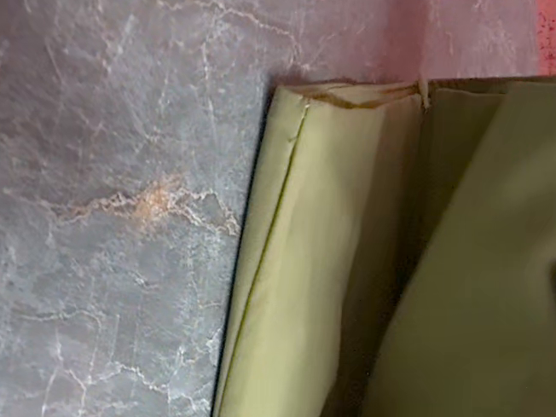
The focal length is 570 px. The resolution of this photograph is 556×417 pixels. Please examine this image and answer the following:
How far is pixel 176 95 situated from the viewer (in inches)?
6.47

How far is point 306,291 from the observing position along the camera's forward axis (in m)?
0.24

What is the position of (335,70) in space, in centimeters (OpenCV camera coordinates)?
(1.9, -5.1, 25.7)

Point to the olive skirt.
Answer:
(317,327)

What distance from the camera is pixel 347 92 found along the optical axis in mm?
244

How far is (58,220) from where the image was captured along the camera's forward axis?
5.08 inches

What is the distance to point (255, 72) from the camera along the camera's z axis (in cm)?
20.0

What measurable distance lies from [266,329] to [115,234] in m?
0.09

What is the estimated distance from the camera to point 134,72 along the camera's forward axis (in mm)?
146

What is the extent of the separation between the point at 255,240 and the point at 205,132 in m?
0.05

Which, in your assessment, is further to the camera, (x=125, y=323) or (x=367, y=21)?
(x=367, y=21)

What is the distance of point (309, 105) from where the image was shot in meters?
0.21

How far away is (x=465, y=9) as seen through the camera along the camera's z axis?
0.40 m

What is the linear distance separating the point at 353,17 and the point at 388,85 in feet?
0.13

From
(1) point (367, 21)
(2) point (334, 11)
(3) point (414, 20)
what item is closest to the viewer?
(2) point (334, 11)

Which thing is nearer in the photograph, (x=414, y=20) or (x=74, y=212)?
(x=74, y=212)

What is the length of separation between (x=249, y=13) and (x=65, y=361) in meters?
0.12

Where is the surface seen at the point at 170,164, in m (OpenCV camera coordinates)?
(-0.031, -0.012, 0.166)
